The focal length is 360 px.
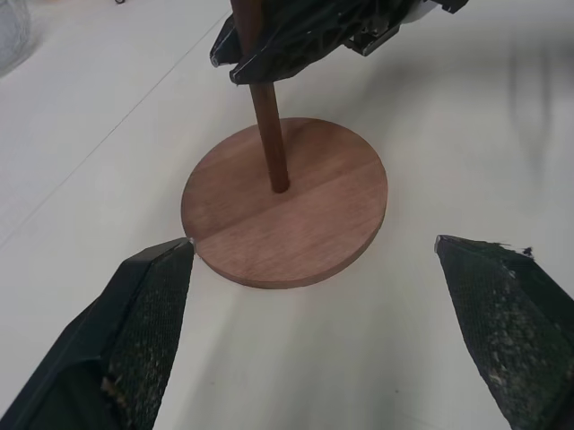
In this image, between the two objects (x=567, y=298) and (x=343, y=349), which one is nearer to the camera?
(x=567, y=298)

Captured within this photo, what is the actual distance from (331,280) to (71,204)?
0.213 metres

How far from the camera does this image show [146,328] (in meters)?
0.070

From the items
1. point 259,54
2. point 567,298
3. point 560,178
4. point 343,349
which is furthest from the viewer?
point 560,178

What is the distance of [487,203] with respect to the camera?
0.704 ft

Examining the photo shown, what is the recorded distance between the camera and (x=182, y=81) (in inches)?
13.73

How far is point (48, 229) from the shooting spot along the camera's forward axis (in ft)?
0.864

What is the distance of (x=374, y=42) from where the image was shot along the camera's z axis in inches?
7.21

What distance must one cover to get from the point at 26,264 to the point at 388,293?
0.246 meters

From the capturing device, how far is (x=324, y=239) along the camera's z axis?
20.8 cm

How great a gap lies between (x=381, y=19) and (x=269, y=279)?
144 mm

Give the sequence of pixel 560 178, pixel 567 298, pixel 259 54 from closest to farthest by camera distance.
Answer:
1. pixel 567 298
2. pixel 259 54
3. pixel 560 178

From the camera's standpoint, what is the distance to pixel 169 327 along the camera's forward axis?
82 mm

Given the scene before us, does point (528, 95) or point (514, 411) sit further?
point (528, 95)

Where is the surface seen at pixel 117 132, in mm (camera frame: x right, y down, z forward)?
(-155, -77, 321)

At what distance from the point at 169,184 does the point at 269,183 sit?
3.24 inches

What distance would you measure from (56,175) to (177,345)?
0.279 meters

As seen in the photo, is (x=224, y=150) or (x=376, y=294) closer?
(x=376, y=294)

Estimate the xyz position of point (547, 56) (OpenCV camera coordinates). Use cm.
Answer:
(20.9, -12.9, 28.0)

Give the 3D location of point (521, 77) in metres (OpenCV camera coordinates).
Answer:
(0.183, -0.109, 0.272)

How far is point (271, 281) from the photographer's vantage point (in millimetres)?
200

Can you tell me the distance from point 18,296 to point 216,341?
0.147 meters

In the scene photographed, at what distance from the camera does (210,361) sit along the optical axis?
18.8 cm
